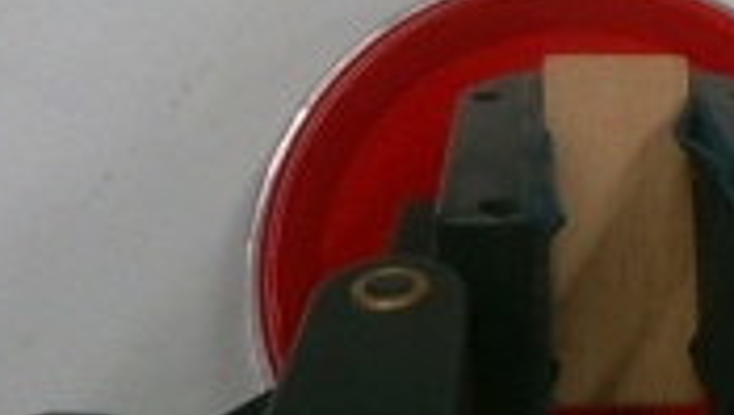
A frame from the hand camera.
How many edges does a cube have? Twelve edges
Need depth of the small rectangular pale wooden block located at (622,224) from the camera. 9.5 cm
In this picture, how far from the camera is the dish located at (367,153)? 11.6 cm
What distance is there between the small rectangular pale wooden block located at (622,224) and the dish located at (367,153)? 3.5 cm
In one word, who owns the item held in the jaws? I can't tell who owns it, since nothing in the photo shows that.
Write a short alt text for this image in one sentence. A dark gripper holds a piece of wood over a round red dish.
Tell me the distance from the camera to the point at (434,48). 11.7 cm
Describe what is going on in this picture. A dark gripper is holding a pale wooden block between its two jaws. Behind them is a round red dish with a light rim, resting on a plain grey-white surface.
